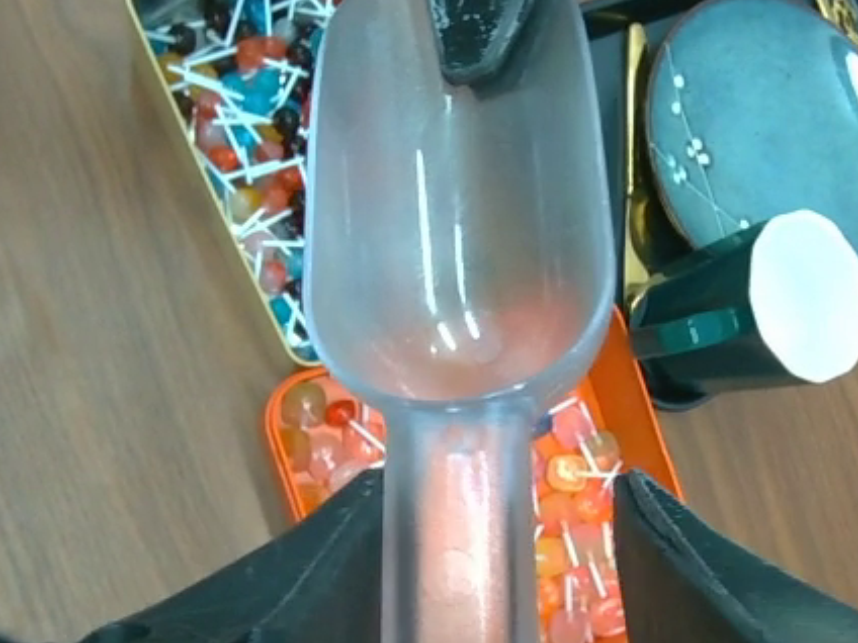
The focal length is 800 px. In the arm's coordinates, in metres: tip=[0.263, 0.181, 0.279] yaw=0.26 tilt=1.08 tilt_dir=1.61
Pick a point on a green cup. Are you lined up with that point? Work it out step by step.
Green cup: at (759, 310)
Spot straight below the gripper: (504, 484)
Error right in the image ≈ 0.185 m
Error up in the image ≈ 0.087 m
Image right, in the arm's axes = (cos(yaw), sin(yaw)) = (cos(0.26), sin(0.26)) = (0.966, 0.257)
Image up, in the arm's axes = (-sin(yaw), cos(yaw)) = (-0.257, 0.966)
Move = error right × image right + error up × image up = 0.185 × (0.966, 0.257) + 0.087 × (-0.257, 0.966) = (0.156, 0.132) m
Goal = tip + move = (0.263, 0.181) + (0.156, 0.132) = (0.419, 0.313) m
Length of the move = √(0.156² + 0.132²) = 0.204 m
Lined up (within 0.02 m)? 0.204 ≥ 0.02, so no
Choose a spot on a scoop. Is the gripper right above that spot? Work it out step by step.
Scoop: at (458, 296)
Spot straight below the gripper: (504, 484)
Error right in the image ≈ -0.011 m
Error up in the image ≈ 0.034 m
Image right, in the arm's axes = (cos(yaw), sin(yaw)) = (cos(0.26), sin(0.26)) = (0.966, 0.257)
Image up, in the arm's axes = (-sin(yaw), cos(yaw)) = (-0.257, 0.966)
Move = error right × image right + error up × image up = -0.011 × (0.966, 0.257) + 0.034 × (-0.257, 0.966) = (-0.019, 0.030) m
Goal = tip + move = (0.263, 0.181) + (-0.019, 0.030) = (0.244, 0.211) m
Length of the move = √((-0.019)² + 0.030²) = 0.036 m
Lined up (within 0.02 m)? 0.036 ≥ 0.02, so no
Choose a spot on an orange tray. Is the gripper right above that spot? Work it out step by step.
Orange tray: at (614, 391)
Spot straight below the gripper: (504, 484)
Error right in the image ≈ 0.157 m
Error up in the image ≈ 0.061 m
Image right, in the arm's axes = (cos(yaw), sin(yaw)) = (cos(0.26), sin(0.26)) = (0.966, 0.257)
Image up, in the arm's axes = (-sin(yaw), cos(yaw)) = (-0.257, 0.966)
Move = error right × image right + error up × image up = 0.157 × (0.966, 0.257) + 0.061 × (-0.257, 0.966) = (0.136, 0.099) m
Goal = tip + move = (0.263, 0.181) + (0.136, 0.099) = (0.399, 0.280) m
Length of the move = √(0.136² + 0.099²) = 0.168 m
Lined up (within 0.02 m)? 0.168 ≥ 0.02, so no
